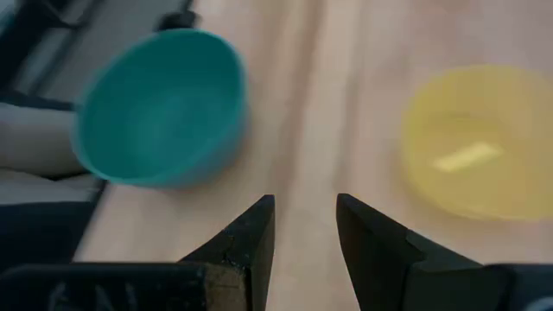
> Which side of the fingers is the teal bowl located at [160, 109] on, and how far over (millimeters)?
Left 129 millimeters.
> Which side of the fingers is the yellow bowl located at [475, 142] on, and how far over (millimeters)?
Right 151 millimeters.
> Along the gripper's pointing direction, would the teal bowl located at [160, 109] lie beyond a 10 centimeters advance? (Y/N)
Y.
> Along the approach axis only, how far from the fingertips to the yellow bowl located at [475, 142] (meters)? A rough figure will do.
0.12 meters.
